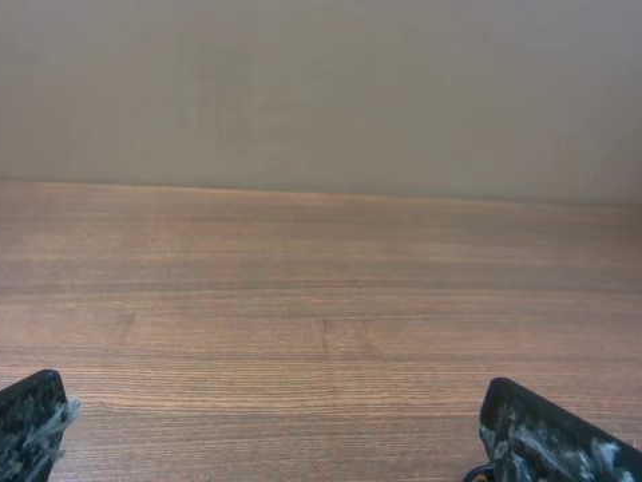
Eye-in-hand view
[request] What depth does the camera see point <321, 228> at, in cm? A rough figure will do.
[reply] 54 cm
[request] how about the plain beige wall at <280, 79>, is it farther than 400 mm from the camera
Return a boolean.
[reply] true
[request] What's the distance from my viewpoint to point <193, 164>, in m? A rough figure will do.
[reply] 0.60 m
